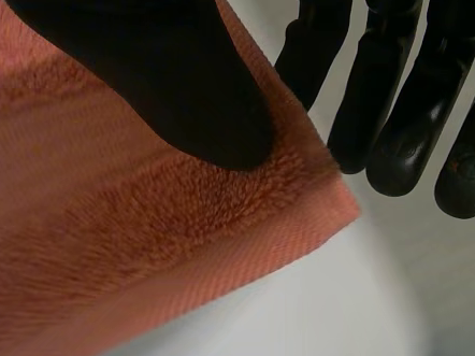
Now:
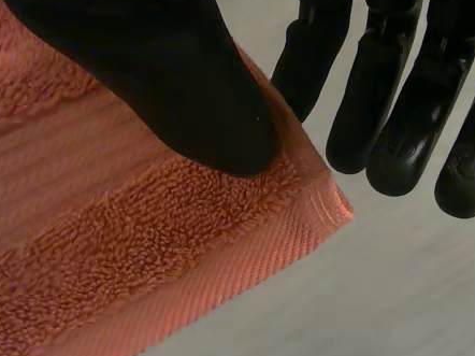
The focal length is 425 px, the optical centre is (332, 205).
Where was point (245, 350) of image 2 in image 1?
[455, 304]
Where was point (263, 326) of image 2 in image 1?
out of view
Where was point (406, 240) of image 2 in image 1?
out of view
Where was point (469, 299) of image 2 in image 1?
out of view
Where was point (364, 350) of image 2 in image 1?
out of view
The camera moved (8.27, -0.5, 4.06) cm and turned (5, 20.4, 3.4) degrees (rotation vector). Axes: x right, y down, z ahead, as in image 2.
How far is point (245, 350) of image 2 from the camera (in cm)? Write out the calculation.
Same point in image 1: (455, 304)
Lens distortion: small
Without the rotation = (455, 304) rotated by (-5, -20.4, -3.4) degrees = (308, 337)
Parallax in x = 308 − 245 = 63 px
Pixels from centre = 308 − 332 = -24 px
Depth = (focal length × move right − pixels from centre × move ahead) / parallax = (425 × 8.27 − (-24) × 4.06) / 63 = (3514.75 − (-97.44)) / 63 = 3612.19 / 63 = 57.3 cm
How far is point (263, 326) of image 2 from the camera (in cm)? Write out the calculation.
Same point in image 1: out of view, so can't triangulate
Depth by eye ≈ 56.9 cm
